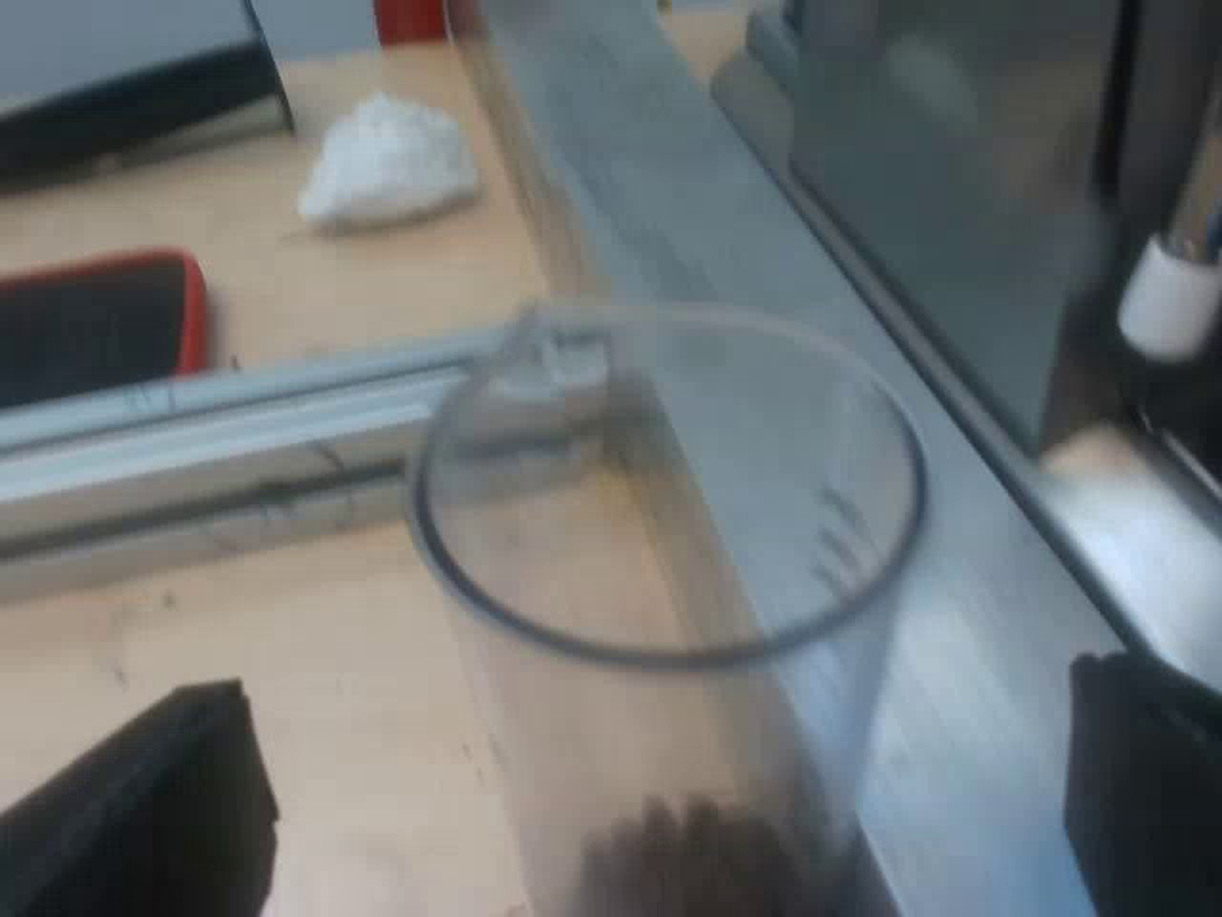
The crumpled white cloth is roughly 5 centimeters across.
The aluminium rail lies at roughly 26 centimeters from the camera.
